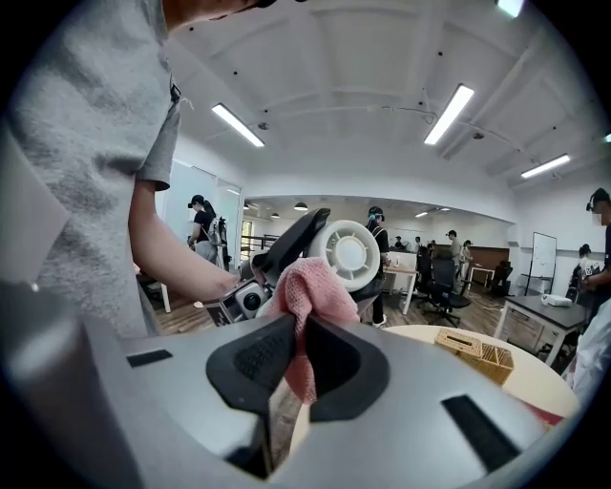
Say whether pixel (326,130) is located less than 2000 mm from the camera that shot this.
No.
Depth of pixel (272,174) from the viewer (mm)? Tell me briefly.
From the lens, pixel (272,174) is about 3767 mm away.
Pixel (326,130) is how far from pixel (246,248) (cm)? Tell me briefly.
The vector from pixel (246,248) to pixel (326,130) has a length of 417.4 cm.
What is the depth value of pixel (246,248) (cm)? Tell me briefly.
From where the picture was taken, pixel (246,248) is about 464.6 cm away.
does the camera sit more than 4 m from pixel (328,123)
No.
